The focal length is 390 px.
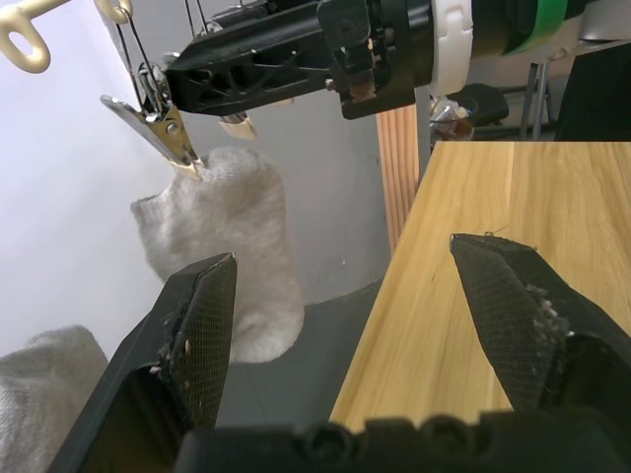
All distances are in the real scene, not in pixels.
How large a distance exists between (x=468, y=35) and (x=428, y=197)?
435mm

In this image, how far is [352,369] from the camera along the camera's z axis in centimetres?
35.6

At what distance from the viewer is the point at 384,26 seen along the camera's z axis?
4.94 inches

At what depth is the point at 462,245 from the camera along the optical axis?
102 mm

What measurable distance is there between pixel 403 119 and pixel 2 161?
0.645m

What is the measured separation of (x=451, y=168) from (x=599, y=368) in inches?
22.49

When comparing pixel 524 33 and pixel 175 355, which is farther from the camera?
pixel 524 33

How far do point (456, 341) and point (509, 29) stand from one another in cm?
27.3

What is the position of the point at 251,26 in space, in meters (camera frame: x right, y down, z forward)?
(-0.023, -0.069, 0.130)

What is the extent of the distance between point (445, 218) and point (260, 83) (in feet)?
1.334

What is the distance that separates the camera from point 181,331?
0.067 metres

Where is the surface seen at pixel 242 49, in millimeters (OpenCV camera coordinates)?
(-26, -61, 129)

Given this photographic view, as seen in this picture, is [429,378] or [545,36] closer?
[545,36]

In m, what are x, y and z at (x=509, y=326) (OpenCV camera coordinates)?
(0.037, 0.018, 0.078)

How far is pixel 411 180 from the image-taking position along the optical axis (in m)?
0.598

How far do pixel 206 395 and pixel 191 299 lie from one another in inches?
0.75

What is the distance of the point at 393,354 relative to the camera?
0.355 m

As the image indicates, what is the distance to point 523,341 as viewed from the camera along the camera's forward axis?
0.073 metres

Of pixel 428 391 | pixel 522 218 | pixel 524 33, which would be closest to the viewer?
pixel 524 33

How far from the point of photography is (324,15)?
118 millimetres

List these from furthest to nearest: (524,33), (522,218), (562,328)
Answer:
(522,218)
(524,33)
(562,328)

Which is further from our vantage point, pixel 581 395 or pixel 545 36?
pixel 545 36

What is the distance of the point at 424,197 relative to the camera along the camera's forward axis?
1.822ft
